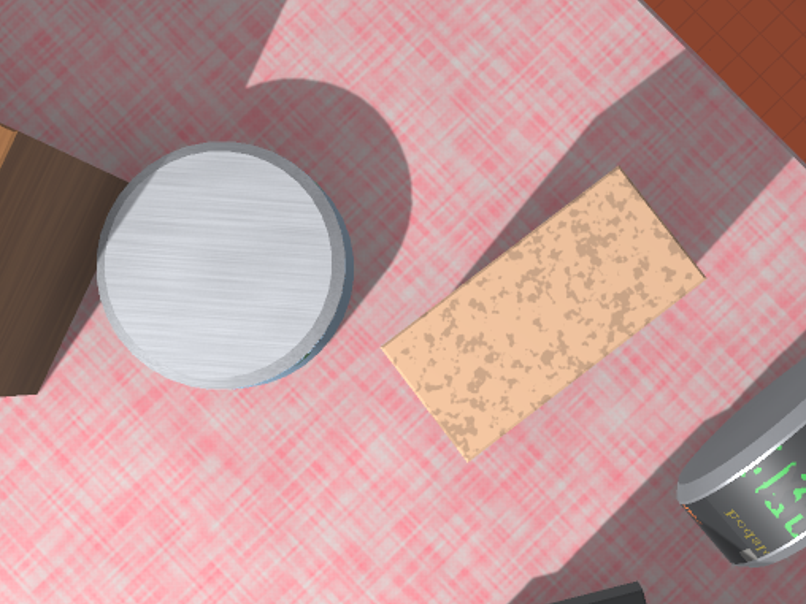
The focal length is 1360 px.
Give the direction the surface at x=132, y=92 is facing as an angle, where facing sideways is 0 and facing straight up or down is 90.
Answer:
90°
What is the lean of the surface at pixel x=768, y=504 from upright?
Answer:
57°
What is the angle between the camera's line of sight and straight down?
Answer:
5°
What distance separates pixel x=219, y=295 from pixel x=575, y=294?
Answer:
0.132m
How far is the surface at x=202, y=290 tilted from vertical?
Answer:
90°
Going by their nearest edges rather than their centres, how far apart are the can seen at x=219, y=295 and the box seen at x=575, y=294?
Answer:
0.024m
